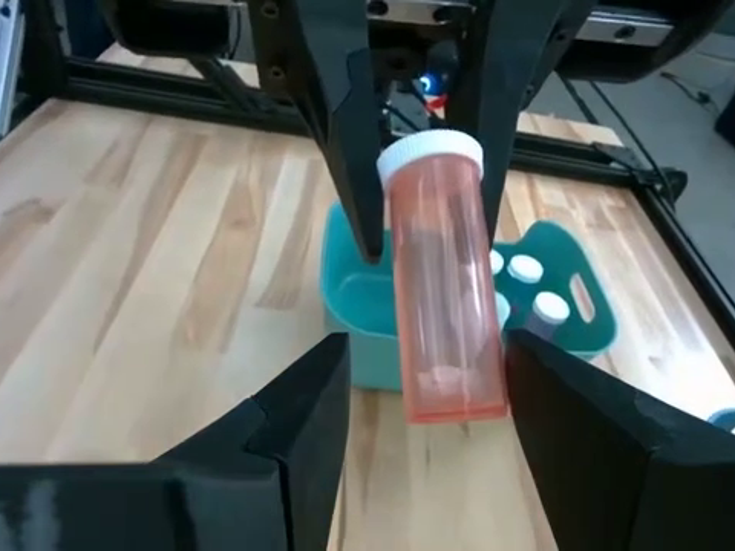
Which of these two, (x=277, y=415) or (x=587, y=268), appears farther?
(x=587, y=268)

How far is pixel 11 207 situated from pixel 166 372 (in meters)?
0.233

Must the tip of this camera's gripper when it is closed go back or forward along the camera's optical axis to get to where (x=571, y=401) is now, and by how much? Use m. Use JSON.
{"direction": "back", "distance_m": 0.029}

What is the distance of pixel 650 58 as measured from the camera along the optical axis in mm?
171

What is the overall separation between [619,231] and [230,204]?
421 mm

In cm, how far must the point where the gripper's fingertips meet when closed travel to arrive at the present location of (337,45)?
7.9

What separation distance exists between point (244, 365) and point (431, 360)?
0.906ft

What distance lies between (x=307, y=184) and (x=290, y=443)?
484 millimetres

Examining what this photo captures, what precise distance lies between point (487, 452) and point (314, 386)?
28.3 cm

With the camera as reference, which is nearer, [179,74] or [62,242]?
[62,242]

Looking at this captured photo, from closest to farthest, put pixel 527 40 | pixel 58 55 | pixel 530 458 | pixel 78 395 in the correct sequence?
1. pixel 530 458
2. pixel 527 40
3. pixel 78 395
4. pixel 58 55

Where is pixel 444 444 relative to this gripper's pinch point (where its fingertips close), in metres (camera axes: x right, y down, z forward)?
(0.036, 0.095, 0.221)

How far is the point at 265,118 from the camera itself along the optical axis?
23.20 inches

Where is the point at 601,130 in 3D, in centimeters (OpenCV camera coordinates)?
(35.1, -21.7, 72.7)

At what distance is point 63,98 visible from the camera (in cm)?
58.3

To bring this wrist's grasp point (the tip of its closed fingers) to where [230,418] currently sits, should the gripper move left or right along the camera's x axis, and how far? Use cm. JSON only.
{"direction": "left", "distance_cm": 3.4}

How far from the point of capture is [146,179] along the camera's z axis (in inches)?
19.55

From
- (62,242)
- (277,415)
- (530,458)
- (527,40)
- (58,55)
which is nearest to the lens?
(277,415)

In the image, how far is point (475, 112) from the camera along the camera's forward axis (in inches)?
5.01

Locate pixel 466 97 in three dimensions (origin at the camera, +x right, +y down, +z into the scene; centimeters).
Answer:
(2.7, -4.9, 13.6)

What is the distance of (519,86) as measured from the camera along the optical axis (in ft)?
0.412

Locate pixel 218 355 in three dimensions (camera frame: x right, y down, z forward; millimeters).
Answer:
(-105, 57, 358)

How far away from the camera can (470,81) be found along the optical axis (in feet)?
0.436

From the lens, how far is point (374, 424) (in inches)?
13.13

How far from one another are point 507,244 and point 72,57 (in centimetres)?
55.5

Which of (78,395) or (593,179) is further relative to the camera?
(593,179)

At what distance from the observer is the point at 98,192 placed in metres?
0.472
